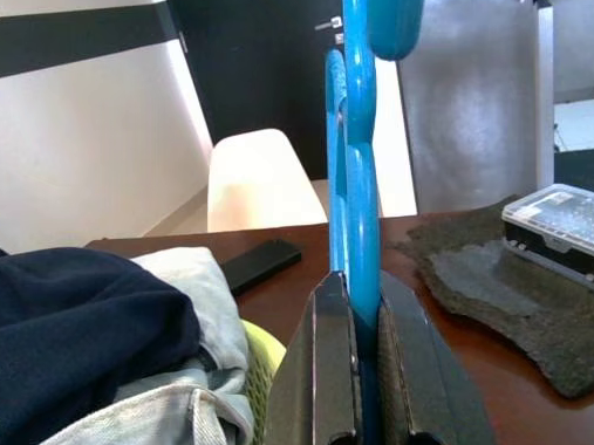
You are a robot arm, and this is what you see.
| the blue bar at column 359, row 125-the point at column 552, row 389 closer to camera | The blue bar at column 359, row 125 |
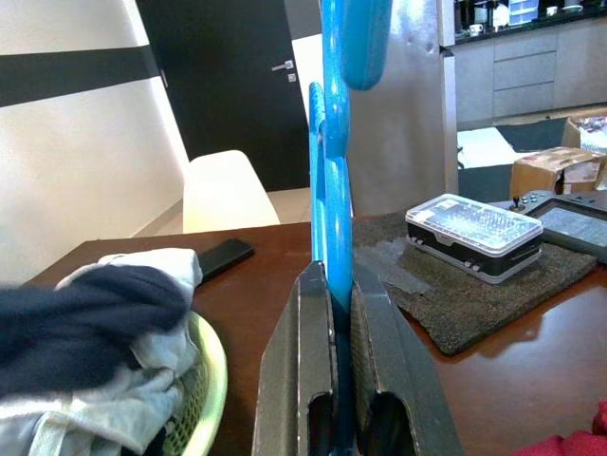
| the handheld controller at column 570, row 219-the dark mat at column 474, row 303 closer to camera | The dark mat |
